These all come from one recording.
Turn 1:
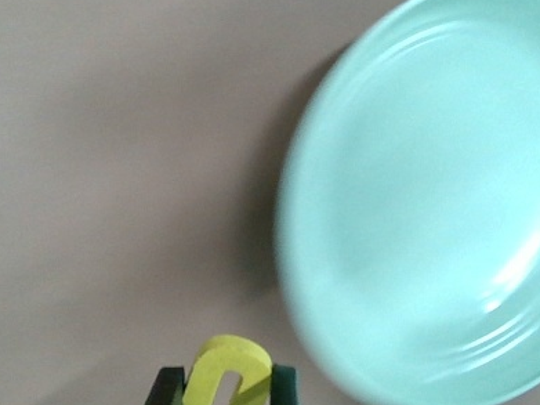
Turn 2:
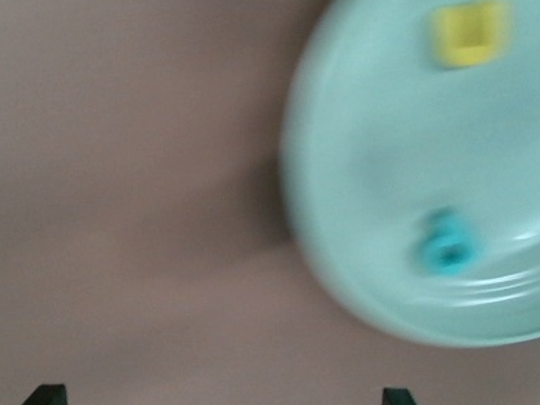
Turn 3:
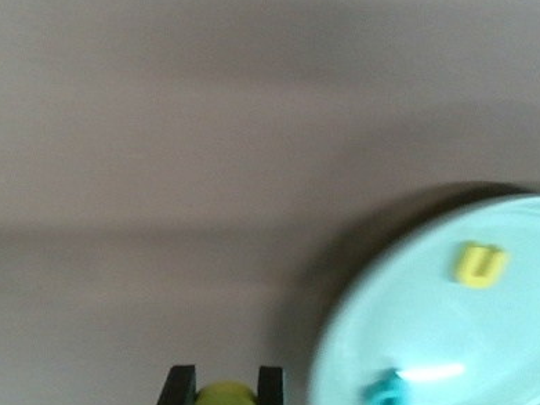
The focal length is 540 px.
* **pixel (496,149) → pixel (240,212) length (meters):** 0.13
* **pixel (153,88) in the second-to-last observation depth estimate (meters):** 0.22
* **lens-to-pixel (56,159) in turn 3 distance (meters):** 0.22
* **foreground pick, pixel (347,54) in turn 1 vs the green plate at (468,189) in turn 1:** pixel (347,54) in turn 1
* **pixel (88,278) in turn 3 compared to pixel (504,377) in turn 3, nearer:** pixel (88,278) in turn 3
